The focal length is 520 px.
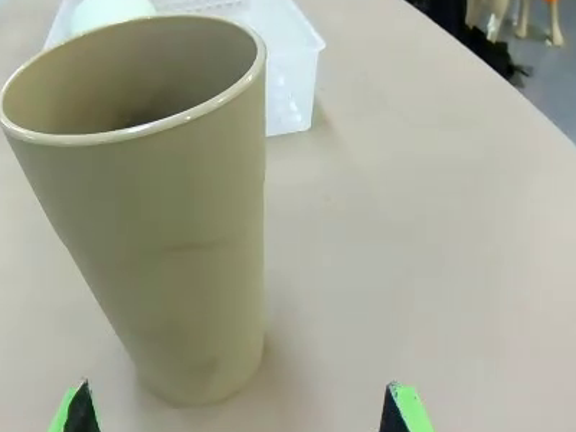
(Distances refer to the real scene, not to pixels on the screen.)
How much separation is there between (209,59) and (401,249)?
0.174 m

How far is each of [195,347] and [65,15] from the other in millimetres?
407

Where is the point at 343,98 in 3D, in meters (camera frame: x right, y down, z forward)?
(0.049, -0.101, 0.443)

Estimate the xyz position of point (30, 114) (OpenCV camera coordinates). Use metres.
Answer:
(-0.084, -0.035, 0.157)

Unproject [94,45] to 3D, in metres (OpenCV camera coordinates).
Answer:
(-0.070, -0.064, 0.177)

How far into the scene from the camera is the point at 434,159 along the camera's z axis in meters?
0.374

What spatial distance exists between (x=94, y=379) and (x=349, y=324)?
0.136 m

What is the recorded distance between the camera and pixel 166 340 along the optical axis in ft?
0.628

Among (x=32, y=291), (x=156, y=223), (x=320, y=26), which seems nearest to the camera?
(x=156, y=223)

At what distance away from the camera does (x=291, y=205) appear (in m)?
0.341

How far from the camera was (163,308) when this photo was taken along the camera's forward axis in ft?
0.580

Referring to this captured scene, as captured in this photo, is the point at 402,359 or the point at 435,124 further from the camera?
the point at 435,124

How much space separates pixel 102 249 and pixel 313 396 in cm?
13.3

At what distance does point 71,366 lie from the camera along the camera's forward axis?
0.252 meters

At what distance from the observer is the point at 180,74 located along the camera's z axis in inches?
7.51

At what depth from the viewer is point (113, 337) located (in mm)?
266

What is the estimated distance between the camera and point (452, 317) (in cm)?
27.0

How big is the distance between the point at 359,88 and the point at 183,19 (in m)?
0.296

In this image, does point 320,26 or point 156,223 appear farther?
point 320,26

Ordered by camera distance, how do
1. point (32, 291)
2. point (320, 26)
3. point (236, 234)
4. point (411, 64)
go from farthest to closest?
point (320, 26)
point (411, 64)
point (32, 291)
point (236, 234)

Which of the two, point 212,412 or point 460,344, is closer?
point 212,412

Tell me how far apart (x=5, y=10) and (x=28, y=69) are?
77.2 cm

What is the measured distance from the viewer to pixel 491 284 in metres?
0.285
